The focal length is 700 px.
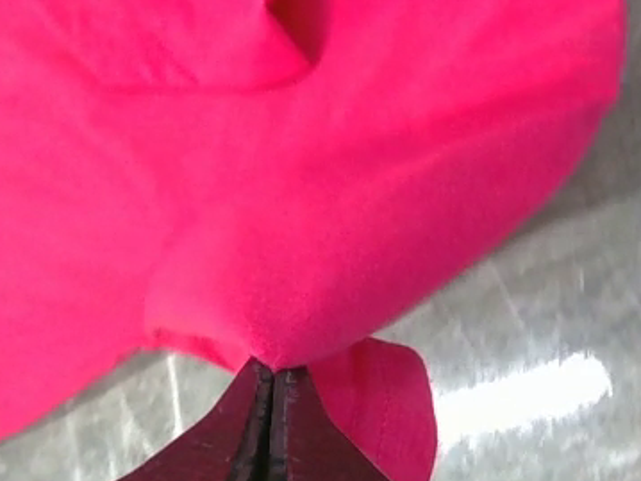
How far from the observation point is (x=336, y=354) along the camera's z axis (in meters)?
0.164

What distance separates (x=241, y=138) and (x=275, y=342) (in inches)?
6.22

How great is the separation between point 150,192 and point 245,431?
234 mm

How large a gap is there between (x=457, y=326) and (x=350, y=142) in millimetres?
79

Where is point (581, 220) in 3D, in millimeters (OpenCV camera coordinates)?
(87, -6, 236)

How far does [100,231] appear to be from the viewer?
1.118 feet

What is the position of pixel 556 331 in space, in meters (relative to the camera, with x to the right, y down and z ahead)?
(0.082, 0.032, 0.245)

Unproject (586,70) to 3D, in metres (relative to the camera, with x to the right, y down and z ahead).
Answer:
(0.079, -0.050, 0.215)

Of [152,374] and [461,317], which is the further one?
[152,374]

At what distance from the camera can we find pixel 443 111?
238mm

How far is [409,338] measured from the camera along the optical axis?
0.274m

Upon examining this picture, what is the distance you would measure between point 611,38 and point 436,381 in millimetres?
134

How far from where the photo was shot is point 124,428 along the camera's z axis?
1.188 feet

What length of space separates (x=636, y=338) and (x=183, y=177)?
0.190m

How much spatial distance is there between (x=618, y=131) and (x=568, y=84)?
2.5 cm

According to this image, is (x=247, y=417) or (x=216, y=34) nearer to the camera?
(x=247, y=417)

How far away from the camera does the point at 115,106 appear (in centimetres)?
32.1

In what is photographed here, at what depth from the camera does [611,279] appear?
0.234m

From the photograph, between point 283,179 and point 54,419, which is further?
point 54,419

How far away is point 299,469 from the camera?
8.5 centimetres

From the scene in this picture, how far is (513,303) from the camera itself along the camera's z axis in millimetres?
252

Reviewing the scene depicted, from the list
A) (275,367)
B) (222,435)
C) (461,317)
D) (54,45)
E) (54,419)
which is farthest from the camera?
(54,419)

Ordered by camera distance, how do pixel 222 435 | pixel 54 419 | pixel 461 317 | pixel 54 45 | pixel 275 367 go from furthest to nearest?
pixel 54 419 > pixel 54 45 > pixel 461 317 > pixel 275 367 > pixel 222 435
